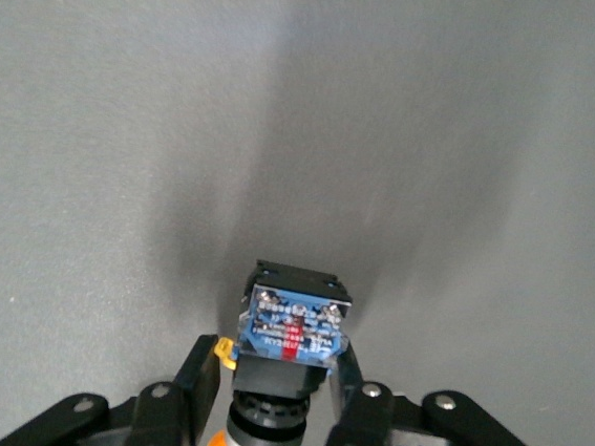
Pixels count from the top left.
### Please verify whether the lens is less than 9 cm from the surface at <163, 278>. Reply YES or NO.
NO

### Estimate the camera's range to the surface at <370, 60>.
15.5 cm

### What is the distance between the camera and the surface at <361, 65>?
15.5 cm

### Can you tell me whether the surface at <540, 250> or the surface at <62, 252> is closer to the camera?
the surface at <62, 252>

